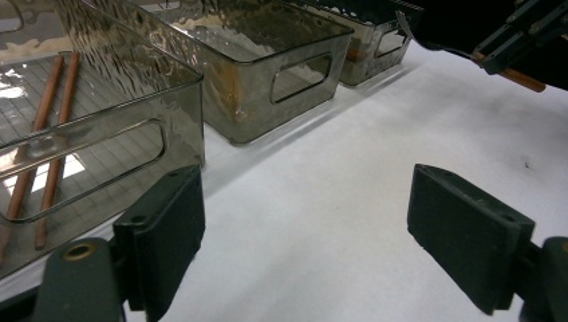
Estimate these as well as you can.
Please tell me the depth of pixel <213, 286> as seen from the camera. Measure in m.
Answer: approximately 0.162 m
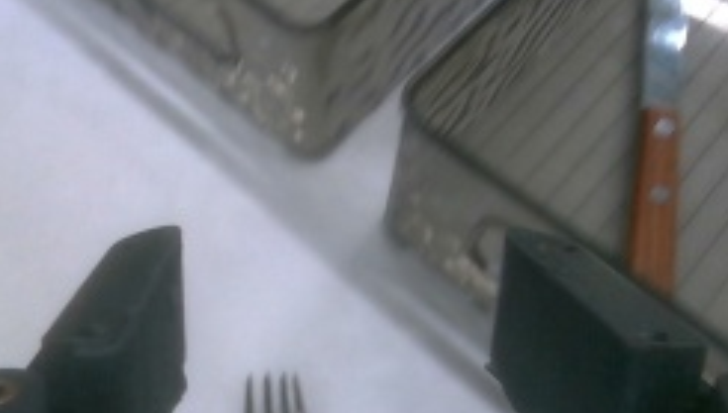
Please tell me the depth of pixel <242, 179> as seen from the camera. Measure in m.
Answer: approximately 0.241 m
